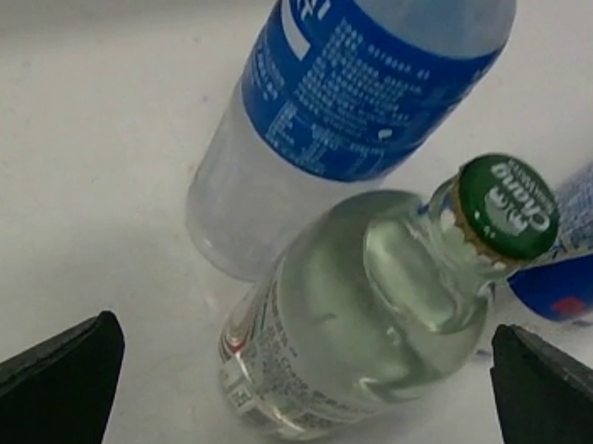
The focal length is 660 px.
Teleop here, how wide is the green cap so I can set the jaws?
2.7 centimetres.
